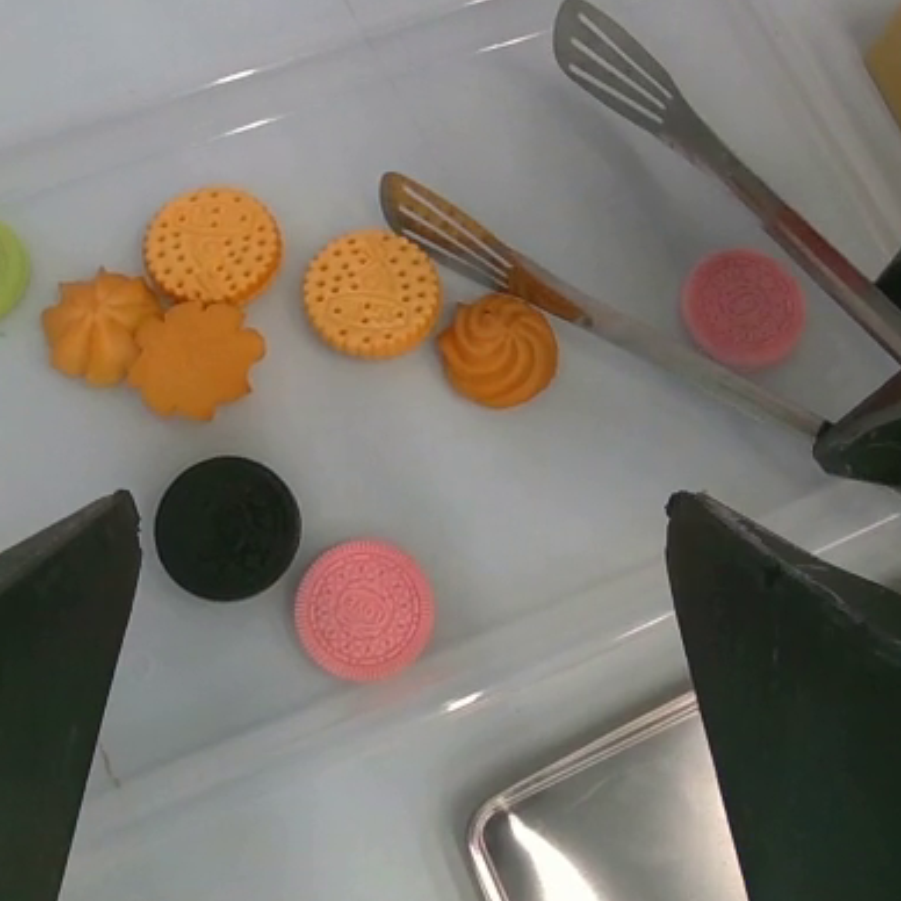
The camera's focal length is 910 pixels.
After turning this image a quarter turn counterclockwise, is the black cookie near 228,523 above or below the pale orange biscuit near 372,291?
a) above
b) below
b)
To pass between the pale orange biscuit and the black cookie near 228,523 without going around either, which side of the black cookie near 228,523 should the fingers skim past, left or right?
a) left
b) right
b)
